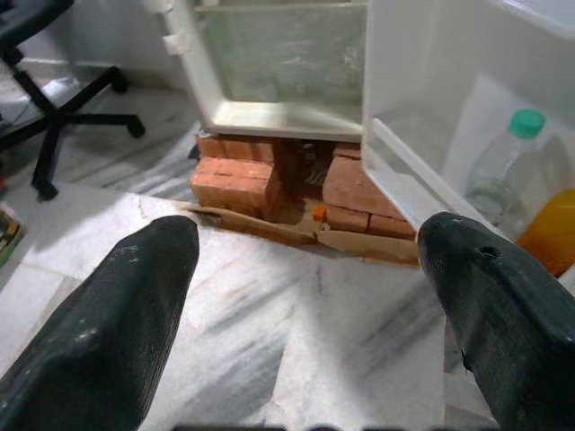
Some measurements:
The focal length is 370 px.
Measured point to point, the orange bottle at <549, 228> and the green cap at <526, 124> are 115 millimeters apart.
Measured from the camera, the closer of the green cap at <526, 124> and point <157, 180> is the green cap at <526, 124>.
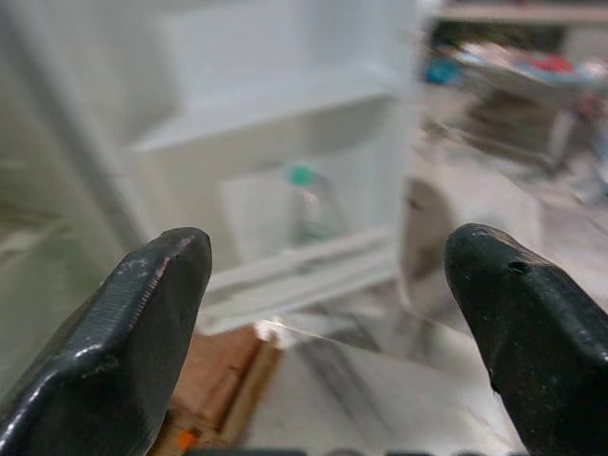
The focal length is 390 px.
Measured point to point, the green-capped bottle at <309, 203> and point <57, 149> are 338 millimeters apart.
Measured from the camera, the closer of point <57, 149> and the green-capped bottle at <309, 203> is point <57, 149>.
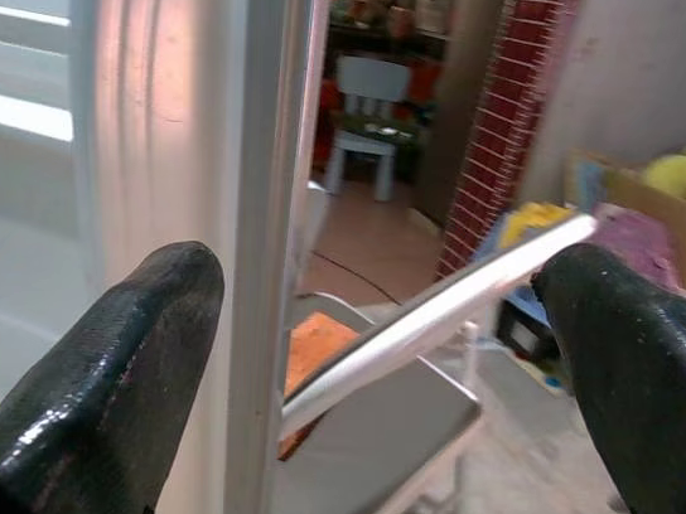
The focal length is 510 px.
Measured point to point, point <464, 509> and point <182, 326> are 1091 millimeters apart.
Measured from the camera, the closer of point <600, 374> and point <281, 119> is point <600, 374>.
